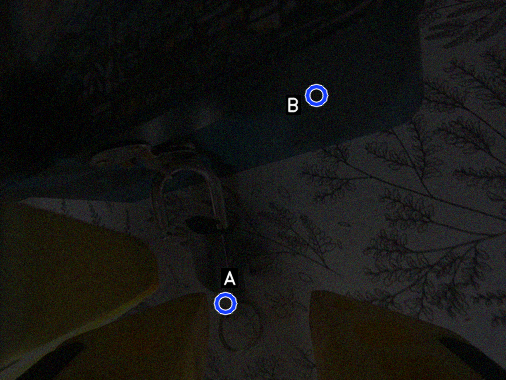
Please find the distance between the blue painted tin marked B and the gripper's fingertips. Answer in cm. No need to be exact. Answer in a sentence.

The distance separating the blue painted tin marked B from the fingertips is 6 cm.

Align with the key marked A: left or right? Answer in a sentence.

From the hand's current position, the key marked A is to the left.

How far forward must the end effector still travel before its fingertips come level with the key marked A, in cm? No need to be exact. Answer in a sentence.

Depth-wise, along the approach, the key marked A lies in front of the fingers by 4 cm.

